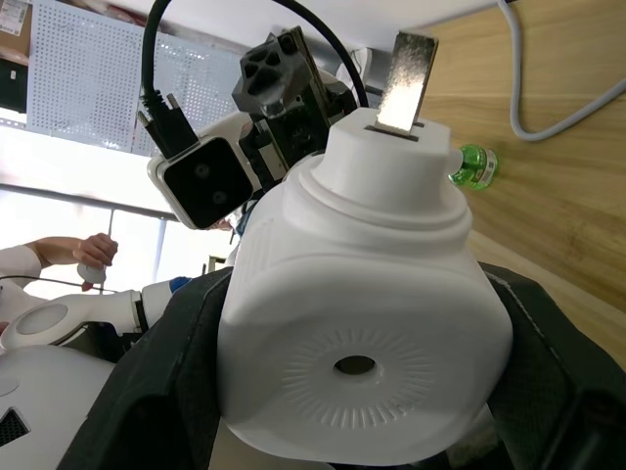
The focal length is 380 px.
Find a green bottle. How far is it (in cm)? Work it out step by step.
Pixel: (476, 173)
Opposite edges: (470, 187), (480, 146)
Size in pixels = √((480 - 470)² + (187 - 146)²) = 42 px
Actual size ≈ 4.4 cm
Depth = focal length · actual size / size in pixels = 380 · 4.4 / 42 = 39.8 cm
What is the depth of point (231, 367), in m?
0.07
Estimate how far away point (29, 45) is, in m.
1.18
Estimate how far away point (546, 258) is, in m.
0.32
